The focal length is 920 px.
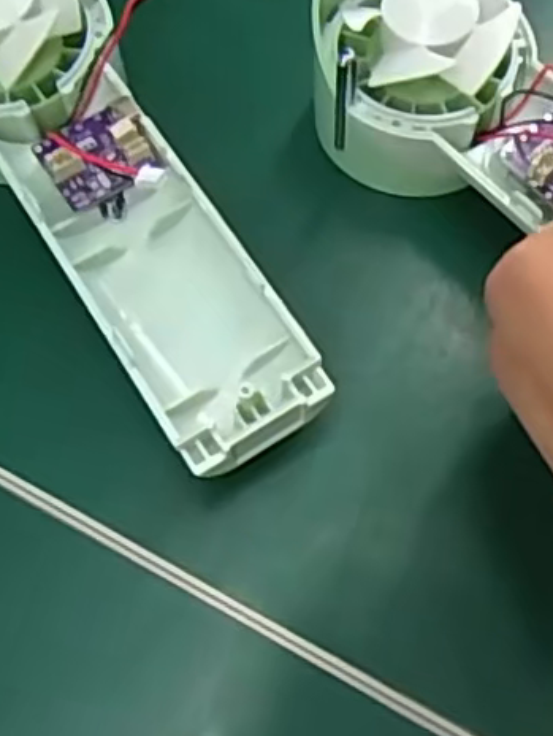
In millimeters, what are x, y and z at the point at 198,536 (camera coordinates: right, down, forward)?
(-20, 43, 240)

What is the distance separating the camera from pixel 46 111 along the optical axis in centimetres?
26.4

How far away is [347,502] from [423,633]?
37 mm

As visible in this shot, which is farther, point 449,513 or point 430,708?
point 449,513

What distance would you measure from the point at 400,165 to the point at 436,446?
0.265ft

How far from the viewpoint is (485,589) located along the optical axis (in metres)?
0.240

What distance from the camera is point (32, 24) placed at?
0.248 m

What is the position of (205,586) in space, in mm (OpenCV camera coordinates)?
(-18, 54, 234)

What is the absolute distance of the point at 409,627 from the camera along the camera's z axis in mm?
231

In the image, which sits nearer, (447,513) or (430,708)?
(430,708)

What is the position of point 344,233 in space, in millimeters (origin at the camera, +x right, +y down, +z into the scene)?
(20, -40, 275)

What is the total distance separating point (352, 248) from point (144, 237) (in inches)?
2.45

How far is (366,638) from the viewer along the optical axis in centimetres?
22.8

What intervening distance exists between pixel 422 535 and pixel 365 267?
0.258ft

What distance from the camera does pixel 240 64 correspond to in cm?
30.5

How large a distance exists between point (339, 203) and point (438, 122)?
1.67 inches

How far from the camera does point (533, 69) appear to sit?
0.258 metres

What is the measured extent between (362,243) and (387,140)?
0.110ft

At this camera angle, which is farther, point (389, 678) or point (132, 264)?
point (132, 264)

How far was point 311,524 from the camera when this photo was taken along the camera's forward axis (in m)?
0.239

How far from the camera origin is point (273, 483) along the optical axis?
0.805 feet
